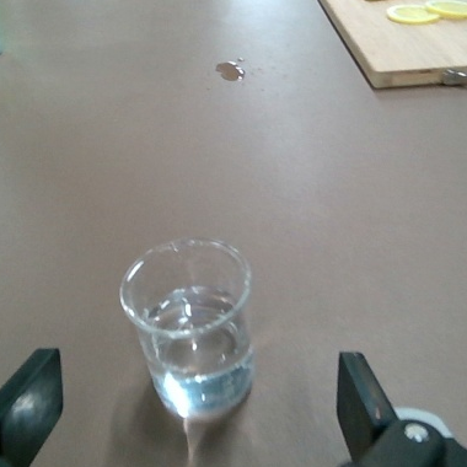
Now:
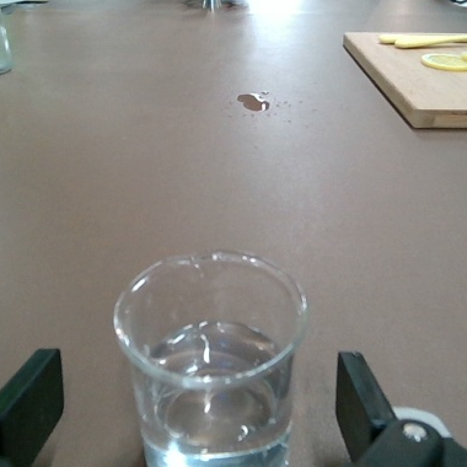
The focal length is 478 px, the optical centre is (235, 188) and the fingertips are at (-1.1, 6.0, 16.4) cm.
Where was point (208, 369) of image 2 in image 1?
[191, 320]
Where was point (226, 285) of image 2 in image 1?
[199, 261]
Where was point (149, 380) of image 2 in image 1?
[149, 334]
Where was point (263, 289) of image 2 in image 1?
[223, 262]
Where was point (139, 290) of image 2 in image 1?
[136, 271]
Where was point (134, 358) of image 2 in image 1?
[135, 321]
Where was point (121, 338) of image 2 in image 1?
[126, 306]
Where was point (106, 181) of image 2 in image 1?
[102, 165]
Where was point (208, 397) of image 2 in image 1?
[194, 340]
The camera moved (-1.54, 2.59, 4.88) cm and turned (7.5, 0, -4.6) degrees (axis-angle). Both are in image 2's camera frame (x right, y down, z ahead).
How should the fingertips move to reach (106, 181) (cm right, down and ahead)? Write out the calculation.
Match in image 1: (102, 165)
Lens distortion: small
Corrected for the turn = (102, 165) rotated by (-7.5, 0, 4.6) degrees = (102, 217)
Parallax in y = 217 - 181 = 36 px
Pixels from centre = 217 - 188 = 29 px
Depth = (focal length · move down - pixels from centre · move ahead) / parallax = (478 · 2.59 - 29 · 4.88) / 36 = (1238.02 - 141.52) / 36 = 1096.5 / 36 = 30.5 cm
Right of the camera = (x - centre x) · depth / focal length = (106 - 235) · 30.5 / 478 = -8.2 cm
Down from the camera = (y - centre y) · depth / focal length = (181 - 188) · 30.5 / 478 = -0.4 cm
From the fingertips = (right, down, depth) - fingertips = (-8.2, -0.4, 30.5) - (-1.1, 6.0, 16.4) = (-7.1, -6.4, 14.1) cm
If I closed now, would that point be between the fingertips? no
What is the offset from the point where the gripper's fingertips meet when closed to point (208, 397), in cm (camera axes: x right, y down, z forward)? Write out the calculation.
Match in image 1: (194, 340)
Lens distortion: small
Corrected for the turn = (194, 340) rotated by (-7.5, 0, 4.6) degrees = (177, 408)
Parallax in x = 177 - 208 = -31 px
Pixels from centre = 177 - 235 = -58 px
Depth = (focal length · move right - pixels from centre · move ahead) / parallax = (478 · (-1.54) - (-58) · 4.88) / (-31) = (-736.12 - (-283.04)) / (-31) = -453.08 / (-31) = 14.6 cm
Right of the camera = (x - centre x) · depth / focal length = (208 - 235) · 14.6 / 478 = -0.8 cm
Down from the camera = (y - centre y) · depth / focal length = (397 - 188) · 14.6 / 478 = 6.4 cm
From the fingertips = (right, down, depth) - fingertips = (-0.8, 6.4, 14.6) - (-1.1, 6.0, 16.4) = (0.3, 0.4, -1.8) cm
If I closed now, would that point be between the fingertips? yes
